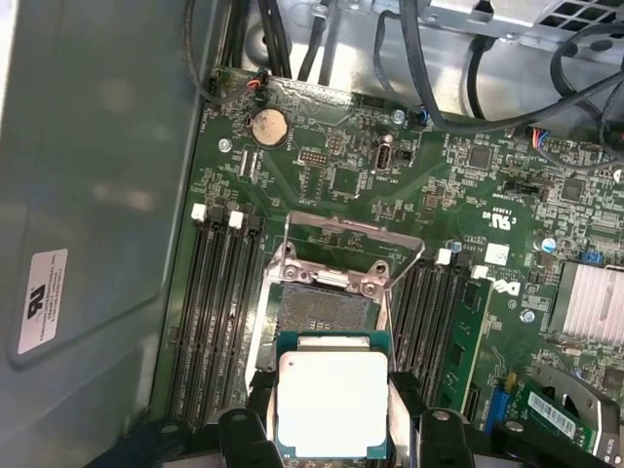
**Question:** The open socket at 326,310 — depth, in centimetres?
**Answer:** 22.6cm.

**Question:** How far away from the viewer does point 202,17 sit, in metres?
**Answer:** 0.198m.

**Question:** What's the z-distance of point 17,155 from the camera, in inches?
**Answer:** 3.4in.

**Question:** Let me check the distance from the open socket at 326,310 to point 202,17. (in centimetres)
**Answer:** 17.2cm.

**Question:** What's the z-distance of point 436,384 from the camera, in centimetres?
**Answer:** 23.0cm.

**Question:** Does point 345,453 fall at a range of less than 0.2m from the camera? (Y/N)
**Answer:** Y.

